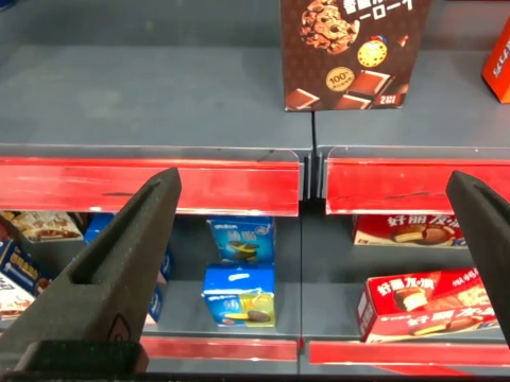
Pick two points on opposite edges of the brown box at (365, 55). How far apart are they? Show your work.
True size: about 8.7 cm
Edge pixels: (284, 55), (415, 55)
Size in the image = 415 - 284 = 131 px
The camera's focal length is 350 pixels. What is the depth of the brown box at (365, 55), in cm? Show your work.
Distance = focal length * true size / size in the image = 350 * 8.7 / 131 = 23.2 cm
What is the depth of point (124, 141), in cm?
25.0
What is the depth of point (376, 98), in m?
0.26
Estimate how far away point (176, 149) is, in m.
0.24
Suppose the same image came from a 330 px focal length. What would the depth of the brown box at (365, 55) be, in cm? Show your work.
Distance = focal length * true size / size in the image = 330 * 8.7 / 131 = 21.9 cm
